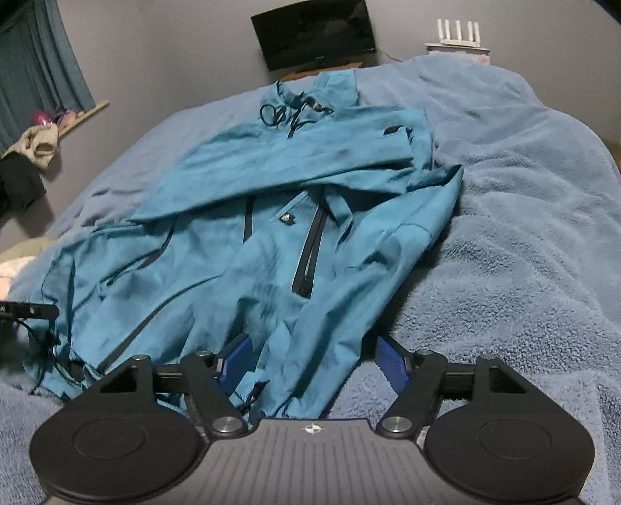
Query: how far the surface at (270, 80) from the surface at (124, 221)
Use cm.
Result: ~197.6 centimetres
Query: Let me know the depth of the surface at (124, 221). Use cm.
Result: Estimated at 54.1 centimetres.
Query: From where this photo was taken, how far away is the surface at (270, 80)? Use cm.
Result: Around 194.5 centimetres.
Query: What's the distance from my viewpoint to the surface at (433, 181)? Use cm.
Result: Approximately 33.8 centimetres.
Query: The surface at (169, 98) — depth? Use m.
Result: About 2.131 metres from the camera.
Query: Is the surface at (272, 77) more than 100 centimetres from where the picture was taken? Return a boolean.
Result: true
